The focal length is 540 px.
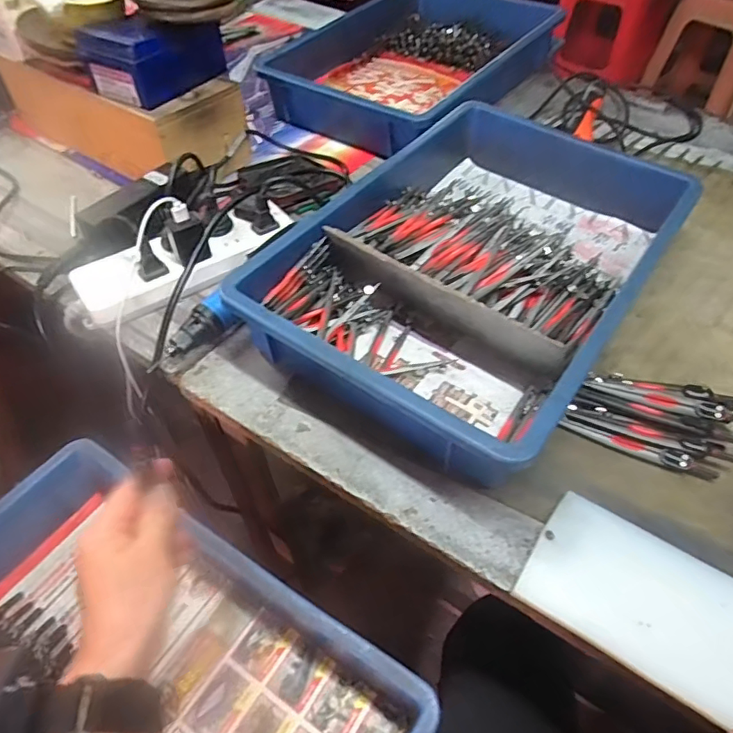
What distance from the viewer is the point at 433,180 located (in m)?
0.668

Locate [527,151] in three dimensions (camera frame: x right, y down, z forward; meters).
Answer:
(0.198, -0.264, 0.657)

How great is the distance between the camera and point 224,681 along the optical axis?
0.475 metres

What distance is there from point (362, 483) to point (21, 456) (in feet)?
2.893

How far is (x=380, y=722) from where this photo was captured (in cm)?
44.9

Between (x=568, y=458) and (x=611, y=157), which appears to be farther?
(x=611, y=157)

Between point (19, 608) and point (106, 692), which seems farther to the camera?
point (19, 608)

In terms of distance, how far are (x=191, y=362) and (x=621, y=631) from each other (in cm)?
40.1

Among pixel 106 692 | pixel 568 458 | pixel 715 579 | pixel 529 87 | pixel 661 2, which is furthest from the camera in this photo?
pixel 661 2

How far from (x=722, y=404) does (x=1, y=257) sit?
2.409ft

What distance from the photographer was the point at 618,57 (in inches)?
81.50

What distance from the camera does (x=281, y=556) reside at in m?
0.841

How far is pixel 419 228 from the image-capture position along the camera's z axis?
20.71 inches

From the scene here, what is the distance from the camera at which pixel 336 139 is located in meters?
0.749

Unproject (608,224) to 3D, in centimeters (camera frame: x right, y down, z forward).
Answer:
(28.3, -16.6, 62.5)

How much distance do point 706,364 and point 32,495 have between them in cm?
66.0

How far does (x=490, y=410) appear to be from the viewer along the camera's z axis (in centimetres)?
45.7

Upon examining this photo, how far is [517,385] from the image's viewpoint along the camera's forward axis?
474mm

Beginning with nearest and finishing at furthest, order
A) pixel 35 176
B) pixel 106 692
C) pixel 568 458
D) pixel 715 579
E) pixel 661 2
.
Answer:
pixel 106 692, pixel 715 579, pixel 568 458, pixel 35 176, pixel 661 2

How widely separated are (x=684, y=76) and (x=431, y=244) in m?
2.449

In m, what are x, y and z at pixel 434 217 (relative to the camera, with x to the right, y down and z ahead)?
(0.068, -0.147, 0.533)

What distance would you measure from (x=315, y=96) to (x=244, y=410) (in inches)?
18.85
